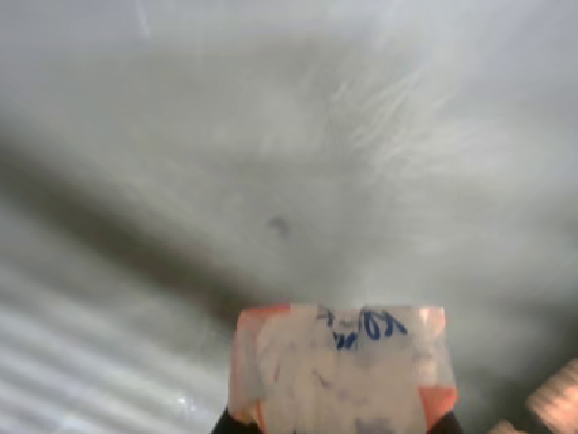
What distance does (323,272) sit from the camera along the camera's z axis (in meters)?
0.152

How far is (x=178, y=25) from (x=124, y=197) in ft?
0.175

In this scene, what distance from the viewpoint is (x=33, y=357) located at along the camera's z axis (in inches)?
6.36

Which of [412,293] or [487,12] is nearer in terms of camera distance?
[487,12]

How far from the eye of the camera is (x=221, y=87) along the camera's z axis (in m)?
0.129

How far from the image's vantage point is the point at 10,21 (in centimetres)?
12.2

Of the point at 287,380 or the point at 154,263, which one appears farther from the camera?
the point at 154,263

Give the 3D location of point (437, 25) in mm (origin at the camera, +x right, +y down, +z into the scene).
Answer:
(42, -55, 124)

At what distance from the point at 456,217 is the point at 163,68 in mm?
102

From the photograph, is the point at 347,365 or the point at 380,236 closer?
the point at 347,365

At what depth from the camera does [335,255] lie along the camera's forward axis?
150 millimetres

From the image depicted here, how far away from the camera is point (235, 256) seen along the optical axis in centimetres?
14.9

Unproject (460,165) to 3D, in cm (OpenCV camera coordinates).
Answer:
(5.5, -1.7, 13.9)

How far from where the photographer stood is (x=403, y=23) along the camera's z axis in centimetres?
12.4

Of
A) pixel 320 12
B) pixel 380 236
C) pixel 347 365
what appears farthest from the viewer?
pixel 380 236

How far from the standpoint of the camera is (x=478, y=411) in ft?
0.552

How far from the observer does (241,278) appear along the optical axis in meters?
0.152

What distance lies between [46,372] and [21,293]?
0.033 metres

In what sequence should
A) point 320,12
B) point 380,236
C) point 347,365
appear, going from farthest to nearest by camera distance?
point 380,236 → point 320,12 → point 347,365

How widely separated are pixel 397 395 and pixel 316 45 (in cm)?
9.7

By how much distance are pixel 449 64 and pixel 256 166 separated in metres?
0.065

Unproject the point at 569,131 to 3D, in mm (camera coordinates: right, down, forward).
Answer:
(90, -28, 135)

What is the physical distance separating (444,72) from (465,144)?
24 mm
